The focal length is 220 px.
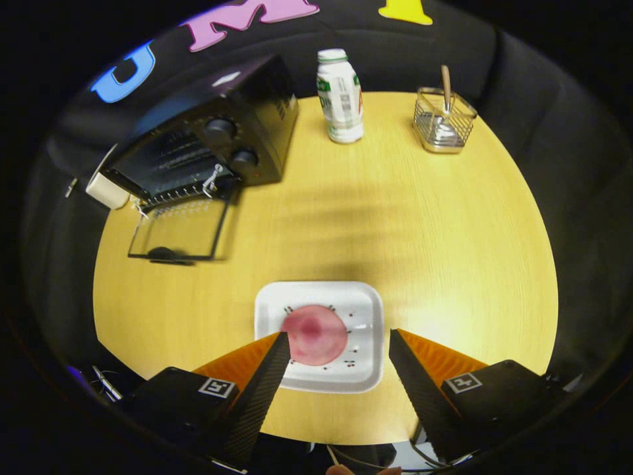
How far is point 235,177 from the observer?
0.312 m

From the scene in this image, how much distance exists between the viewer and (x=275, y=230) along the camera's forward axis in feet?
1.011

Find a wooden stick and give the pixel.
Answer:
[446, 89]

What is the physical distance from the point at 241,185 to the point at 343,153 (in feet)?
0.597

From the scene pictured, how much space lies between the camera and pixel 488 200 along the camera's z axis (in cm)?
24.1

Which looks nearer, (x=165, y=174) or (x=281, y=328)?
(x=281, y=328)

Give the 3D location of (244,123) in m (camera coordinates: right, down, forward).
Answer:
(-0.087, -0.150, 0.207)

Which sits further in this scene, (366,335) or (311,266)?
(311,266)

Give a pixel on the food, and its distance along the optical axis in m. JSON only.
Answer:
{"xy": [315, 335], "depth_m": 0.226}

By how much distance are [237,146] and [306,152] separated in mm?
144

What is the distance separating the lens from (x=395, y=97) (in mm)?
381

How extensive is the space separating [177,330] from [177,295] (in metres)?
0.072

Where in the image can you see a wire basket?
(444, 123)

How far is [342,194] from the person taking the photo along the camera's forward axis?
0.301 meters

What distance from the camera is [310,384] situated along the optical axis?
0.208m

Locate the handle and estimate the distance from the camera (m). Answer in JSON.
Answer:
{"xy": [163, 254], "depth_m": 0.321}

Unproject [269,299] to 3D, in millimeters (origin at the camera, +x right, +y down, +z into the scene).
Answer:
(-62, 90, 264)

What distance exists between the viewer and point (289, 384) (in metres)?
0.212

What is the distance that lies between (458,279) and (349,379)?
19.7 centimetres

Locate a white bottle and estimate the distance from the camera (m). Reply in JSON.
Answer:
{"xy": [340, 95], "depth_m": 0.238}

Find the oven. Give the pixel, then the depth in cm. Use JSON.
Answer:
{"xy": [209, 142], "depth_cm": 21.8}

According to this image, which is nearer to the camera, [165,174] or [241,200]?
[241,200]

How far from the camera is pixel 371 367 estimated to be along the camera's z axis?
20.5cm
